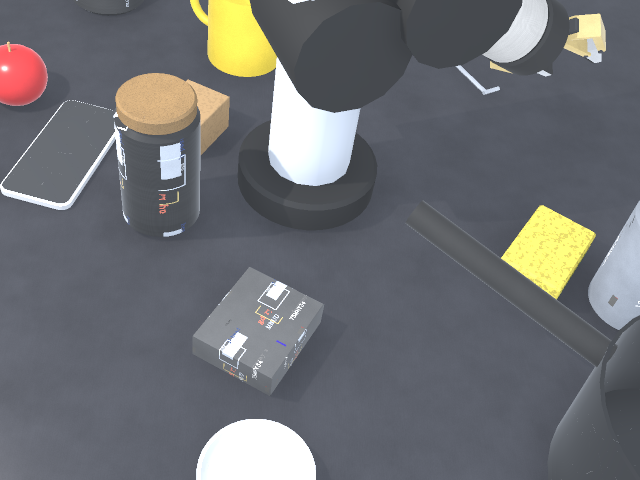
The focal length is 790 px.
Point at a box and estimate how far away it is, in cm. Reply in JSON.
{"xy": [258, 330], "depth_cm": 63.4}
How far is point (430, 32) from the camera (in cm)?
61.4
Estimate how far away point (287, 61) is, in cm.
61.6
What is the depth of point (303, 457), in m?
0.582
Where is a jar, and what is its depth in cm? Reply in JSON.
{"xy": [158, 153], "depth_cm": 64.0}
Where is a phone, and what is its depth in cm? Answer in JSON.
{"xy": [62, 156], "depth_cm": 76.5}
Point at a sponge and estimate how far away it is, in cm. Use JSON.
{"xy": [549, 250], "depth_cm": 72.5}
